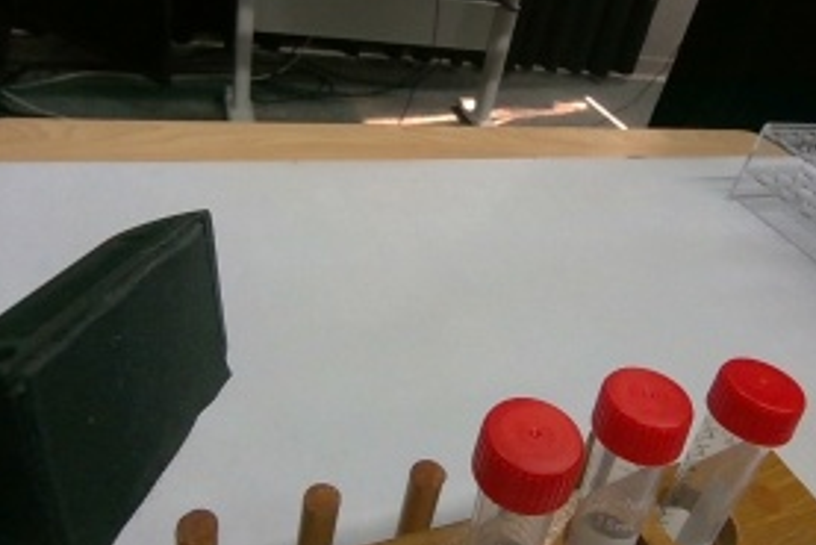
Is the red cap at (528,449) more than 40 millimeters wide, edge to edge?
No
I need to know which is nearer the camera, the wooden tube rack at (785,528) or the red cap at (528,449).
red cap
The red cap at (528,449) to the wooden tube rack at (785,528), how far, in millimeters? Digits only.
107
